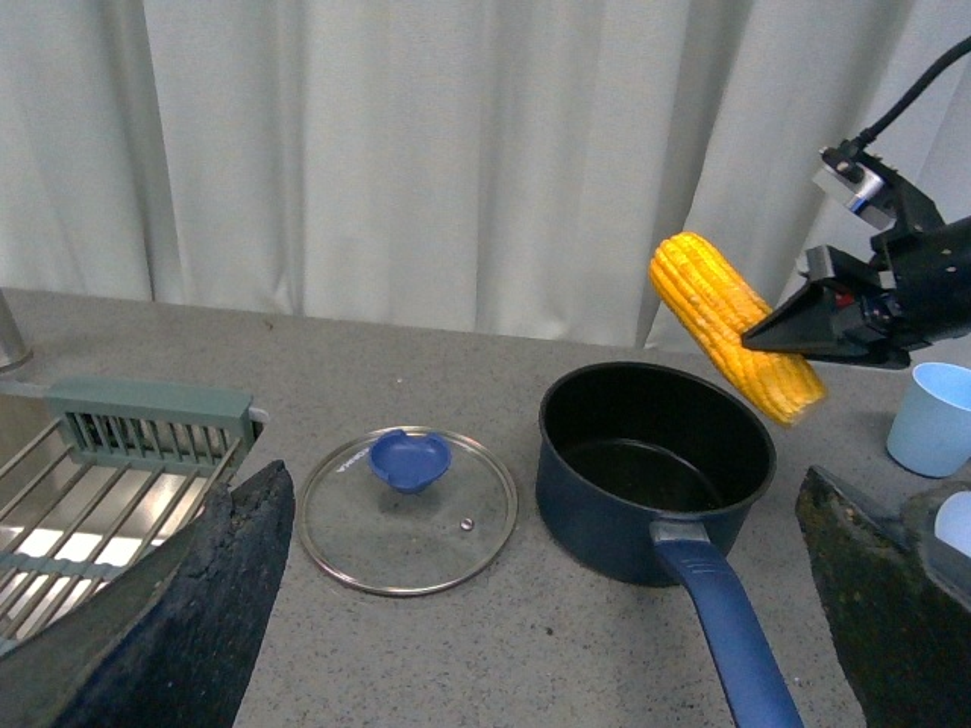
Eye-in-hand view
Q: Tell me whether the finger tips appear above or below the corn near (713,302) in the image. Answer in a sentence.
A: In the image, the finger tips are below the corn near (713,302).
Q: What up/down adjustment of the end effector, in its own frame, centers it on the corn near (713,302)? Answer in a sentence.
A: Move the gripper 9.1 centimetres down.
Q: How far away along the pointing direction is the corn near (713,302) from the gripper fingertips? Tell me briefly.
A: Approx. 28.8 centimetres.
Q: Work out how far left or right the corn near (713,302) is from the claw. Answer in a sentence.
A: It comes to 14.1 centimetres to the right.
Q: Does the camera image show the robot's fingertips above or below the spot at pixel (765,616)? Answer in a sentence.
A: The robot's fingertips appear above the spot at pixel (765,616) in the camera image.
